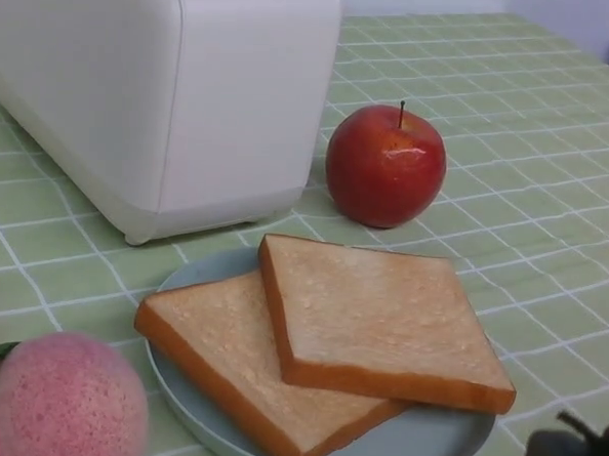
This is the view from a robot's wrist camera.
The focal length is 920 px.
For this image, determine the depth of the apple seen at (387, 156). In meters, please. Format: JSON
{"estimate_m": 0.593}
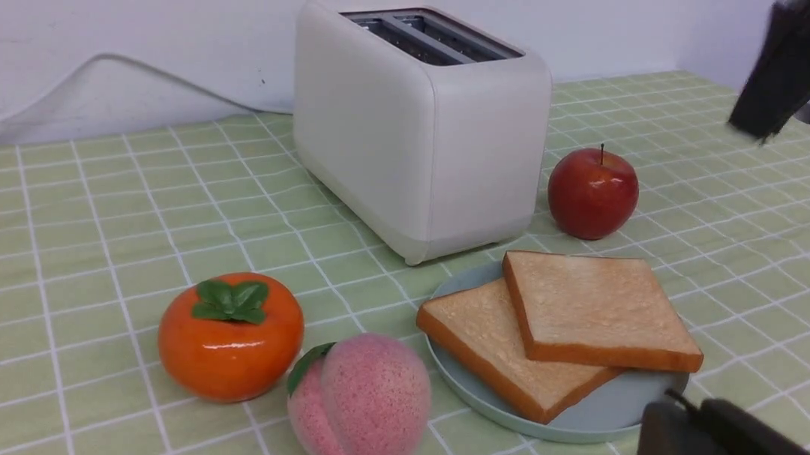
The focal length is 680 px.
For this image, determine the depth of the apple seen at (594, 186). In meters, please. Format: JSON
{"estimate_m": 0.585}
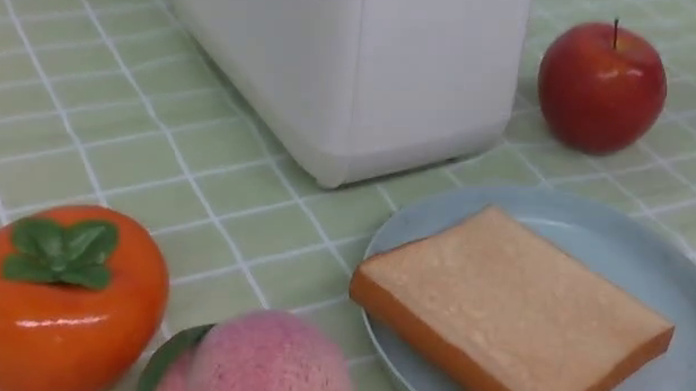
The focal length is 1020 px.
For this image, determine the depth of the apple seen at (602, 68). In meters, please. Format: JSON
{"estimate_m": 0.613}
